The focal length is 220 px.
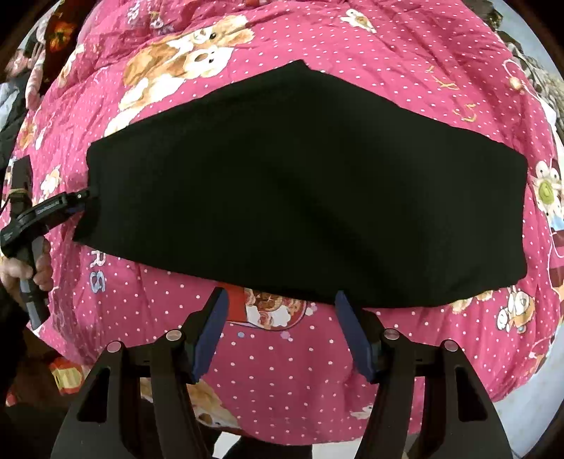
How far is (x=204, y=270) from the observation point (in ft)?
0.611

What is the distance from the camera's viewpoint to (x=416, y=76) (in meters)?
0.177

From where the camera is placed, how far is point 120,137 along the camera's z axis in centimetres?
21.2

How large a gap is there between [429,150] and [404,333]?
0.580 ft

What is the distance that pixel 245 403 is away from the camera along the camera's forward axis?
16.9cm

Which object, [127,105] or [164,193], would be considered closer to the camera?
[164,193]

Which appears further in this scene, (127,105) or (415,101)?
(127,105)

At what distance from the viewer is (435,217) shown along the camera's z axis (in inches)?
6.40

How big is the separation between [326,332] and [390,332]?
10.5 cm

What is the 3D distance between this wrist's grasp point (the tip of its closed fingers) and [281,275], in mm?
49

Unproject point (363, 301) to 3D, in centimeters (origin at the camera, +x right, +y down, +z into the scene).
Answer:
(6.9, 5.3, 16.6)

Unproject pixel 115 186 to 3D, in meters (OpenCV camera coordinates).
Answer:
(-0.205, -0.063, 0.207)

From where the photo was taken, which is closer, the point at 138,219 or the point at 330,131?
the point at 330,131

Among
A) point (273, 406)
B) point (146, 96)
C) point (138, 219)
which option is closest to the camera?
point (273, 406)

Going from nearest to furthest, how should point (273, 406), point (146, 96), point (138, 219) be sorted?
1. point (273, 406)
2. point (138, 219)
3. point (146, 96)

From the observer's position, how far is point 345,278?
6.68 inches

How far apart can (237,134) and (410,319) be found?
0.758ft

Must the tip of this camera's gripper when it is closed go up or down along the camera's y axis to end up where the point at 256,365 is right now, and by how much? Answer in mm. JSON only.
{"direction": "down", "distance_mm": 77}

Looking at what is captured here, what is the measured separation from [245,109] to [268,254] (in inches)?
5.61

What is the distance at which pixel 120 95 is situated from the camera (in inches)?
9.03

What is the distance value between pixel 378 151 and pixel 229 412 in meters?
0.302

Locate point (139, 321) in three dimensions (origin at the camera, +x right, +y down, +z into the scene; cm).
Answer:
(-15.5, 9.2, 18.8)

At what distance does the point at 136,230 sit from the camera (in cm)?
19.9

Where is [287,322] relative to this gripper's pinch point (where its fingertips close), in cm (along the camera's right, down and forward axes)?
(0.5, 3.6, 4.6)

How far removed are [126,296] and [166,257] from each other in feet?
0.254

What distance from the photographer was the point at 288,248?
17.7 centimetres

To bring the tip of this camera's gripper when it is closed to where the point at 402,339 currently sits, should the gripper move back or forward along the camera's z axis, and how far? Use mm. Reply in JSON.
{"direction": "back", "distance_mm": 61}
